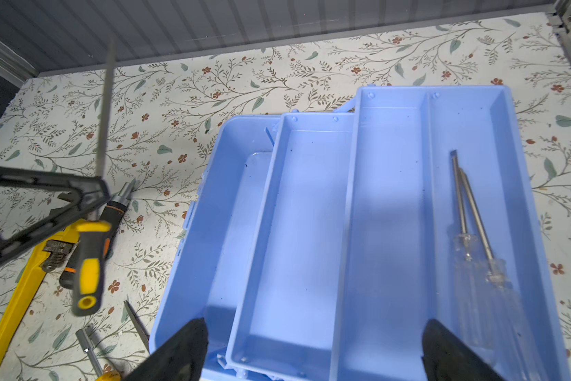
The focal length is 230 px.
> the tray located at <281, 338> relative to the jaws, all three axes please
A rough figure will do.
The tray located at <281, 338> is 26 mm left, 98 mm down and 65 mm forward.
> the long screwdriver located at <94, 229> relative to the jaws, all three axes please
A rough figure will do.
The long screwdriver located at <94, 229> is 144 mm left, 3 mm up and 68 mm forward.
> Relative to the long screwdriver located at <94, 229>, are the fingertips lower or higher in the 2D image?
The fingertips are lower in the 2D image.
